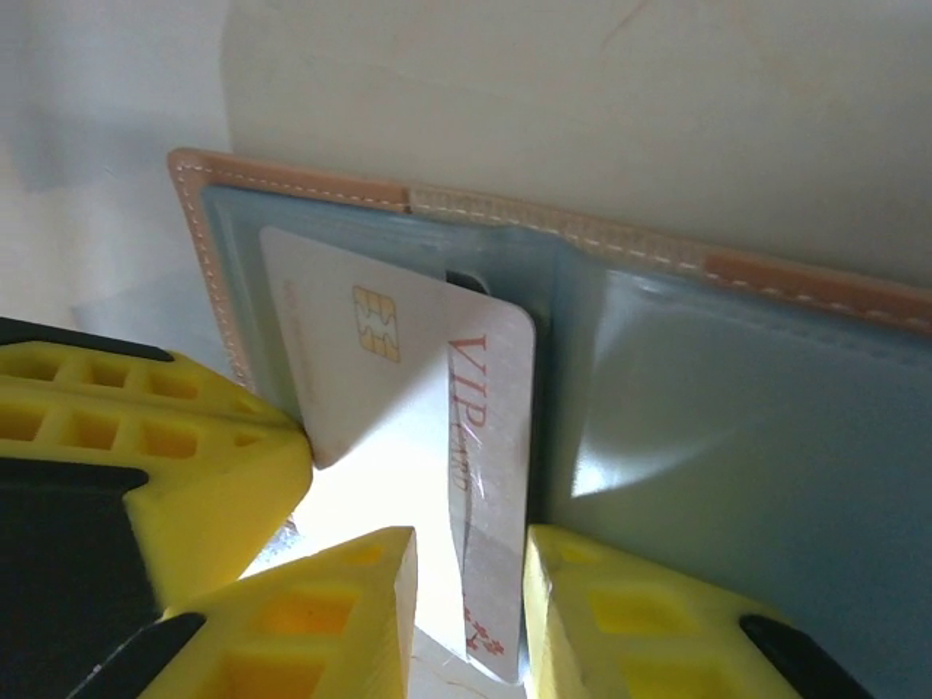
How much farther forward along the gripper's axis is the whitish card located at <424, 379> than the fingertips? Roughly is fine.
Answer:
Approximately 7 millimetres
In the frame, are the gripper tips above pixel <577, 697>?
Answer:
Yes
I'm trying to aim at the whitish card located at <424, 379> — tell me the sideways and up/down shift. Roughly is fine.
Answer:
Left by 7 millimetres and up by 29 millimetres
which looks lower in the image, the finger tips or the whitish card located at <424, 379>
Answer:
The finger tips
